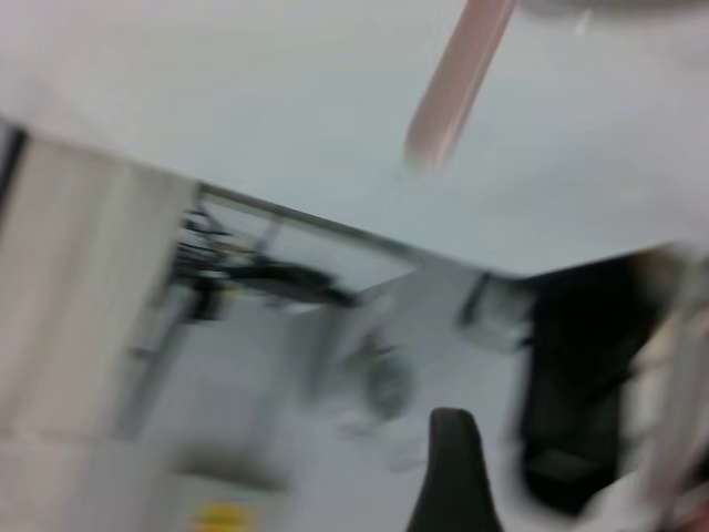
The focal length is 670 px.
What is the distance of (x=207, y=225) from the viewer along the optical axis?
1355 mm

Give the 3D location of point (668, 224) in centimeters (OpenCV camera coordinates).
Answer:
(24.1, -3.6, 51.2)

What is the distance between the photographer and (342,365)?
2.605 metres

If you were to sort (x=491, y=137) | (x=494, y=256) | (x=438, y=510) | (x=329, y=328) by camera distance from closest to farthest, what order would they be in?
(x=438, y=510), (x=491, y=137), (x=494, y=256), (x=329, y=328)

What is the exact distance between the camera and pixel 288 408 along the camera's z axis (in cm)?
259.9

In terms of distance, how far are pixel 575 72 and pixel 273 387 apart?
92.03 inches

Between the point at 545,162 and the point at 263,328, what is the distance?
2.180 meters

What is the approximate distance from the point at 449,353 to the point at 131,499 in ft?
4.200

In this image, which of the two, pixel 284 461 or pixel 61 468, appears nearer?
pixel 61 468

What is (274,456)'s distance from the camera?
2583 millimetres

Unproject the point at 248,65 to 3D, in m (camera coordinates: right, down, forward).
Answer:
(-0.066, -0.136, 0.446)

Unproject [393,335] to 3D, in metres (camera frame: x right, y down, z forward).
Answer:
(0.170, 0.239, 2.525)

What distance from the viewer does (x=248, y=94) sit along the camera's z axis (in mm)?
494

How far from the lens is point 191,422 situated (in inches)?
99.14

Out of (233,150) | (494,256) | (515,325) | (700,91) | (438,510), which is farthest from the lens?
(515,325)

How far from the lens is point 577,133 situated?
1.371 feet

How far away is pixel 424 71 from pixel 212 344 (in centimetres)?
224.8

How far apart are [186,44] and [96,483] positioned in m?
2.315

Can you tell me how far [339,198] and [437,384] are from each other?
195.3cm

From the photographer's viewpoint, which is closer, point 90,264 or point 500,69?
point 500,69

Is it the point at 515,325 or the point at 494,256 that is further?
the point at 515,325

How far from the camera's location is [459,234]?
679mm

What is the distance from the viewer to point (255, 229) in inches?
50.92
